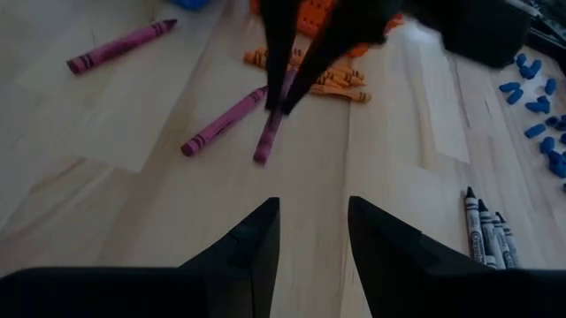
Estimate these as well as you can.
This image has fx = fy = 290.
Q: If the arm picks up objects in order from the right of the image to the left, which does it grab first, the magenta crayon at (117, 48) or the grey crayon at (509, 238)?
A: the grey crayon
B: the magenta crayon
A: A: the grey crayon
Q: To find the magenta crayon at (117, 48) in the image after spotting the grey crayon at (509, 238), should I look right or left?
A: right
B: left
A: B: left
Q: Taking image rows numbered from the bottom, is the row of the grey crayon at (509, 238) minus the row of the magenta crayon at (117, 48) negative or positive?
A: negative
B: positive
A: A: negative
